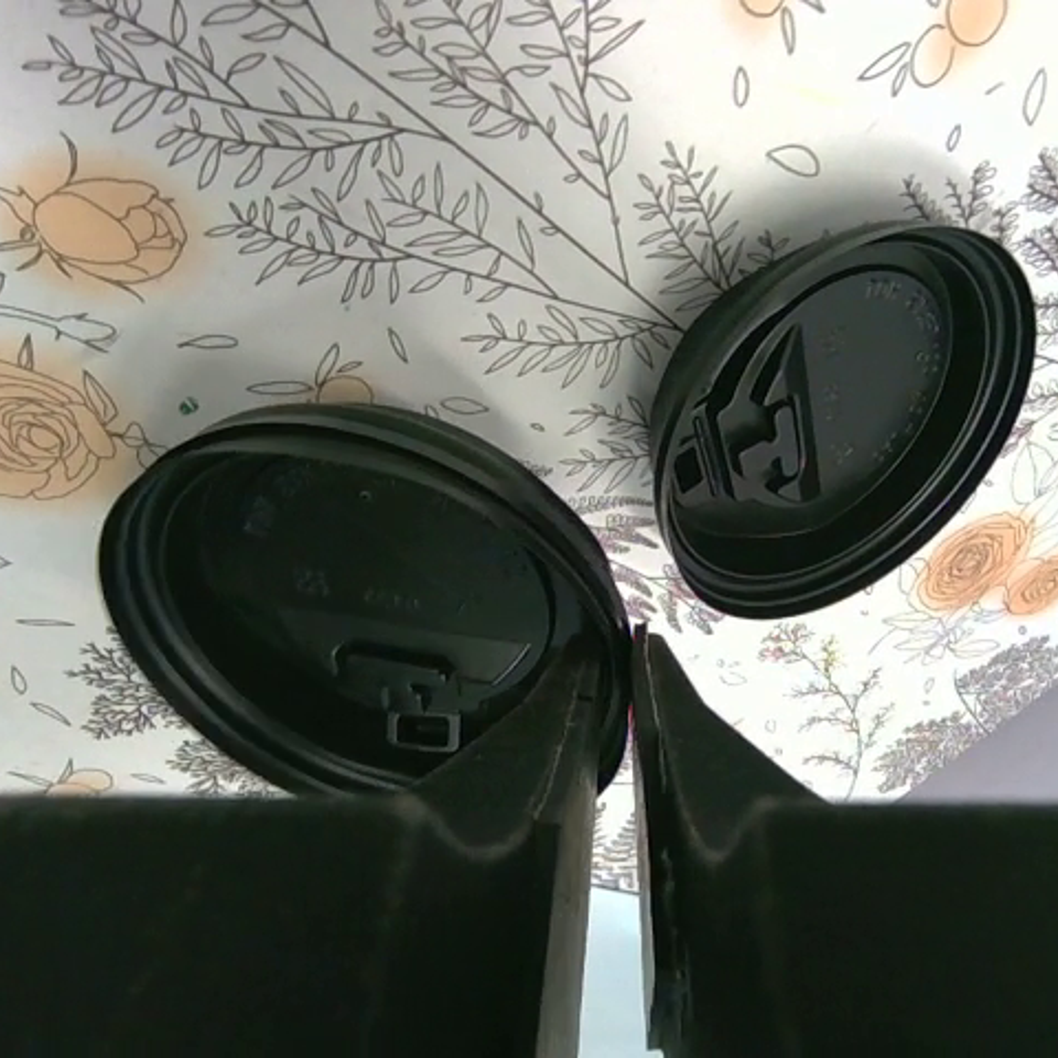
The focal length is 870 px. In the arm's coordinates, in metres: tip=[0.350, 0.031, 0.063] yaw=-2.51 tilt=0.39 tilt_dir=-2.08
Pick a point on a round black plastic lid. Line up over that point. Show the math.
Round black plastic lid: at (836, 406)
Going straight down, the gripper lands at: (607, 630)
Offset right in the picture ≈ 0.067 m
Offset up in the picture ≈ 0.008 m
Picture right, in the arm's axes = (cos(yaw), sin(yaw)) = (cos(-2.51), sin(-2.51)) = (-0.807, -0.590)
Picture up, in the arm's axes = (-sin(yaw), cos(yaw)) = (0.590, -0.807)
Move = offset right * picture right + offset up * picture up = 0.067 * (-0.807, -0.590) + 0.008 * (0.590, -0.807) = (-0.049, -0.046) m
Target = tip + move = (0.350, 0.031) + (-0.049, -0.046) = (0.301, -0.015) m
Length of the move = sqrt((-0.049)^2 + (-0.046)^2) = 0.067 m
Lined up already (within 0.02 m)? 0.067 >= 0.02, so no
